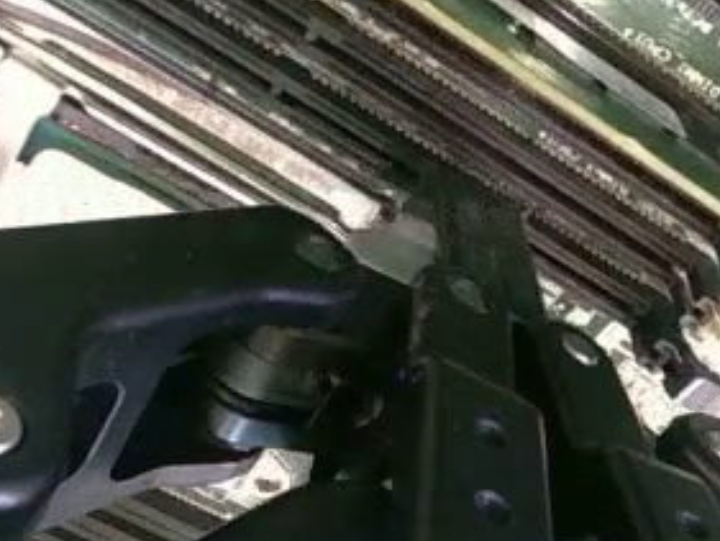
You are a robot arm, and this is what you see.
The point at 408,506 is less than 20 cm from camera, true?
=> yes
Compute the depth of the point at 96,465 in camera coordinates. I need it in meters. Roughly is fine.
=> 0.09 m
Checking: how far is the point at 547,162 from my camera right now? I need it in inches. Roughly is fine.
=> 6 in
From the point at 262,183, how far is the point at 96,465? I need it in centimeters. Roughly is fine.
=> 8 cm
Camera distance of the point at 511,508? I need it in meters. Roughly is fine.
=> 0.08 m
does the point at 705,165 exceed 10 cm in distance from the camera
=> yes
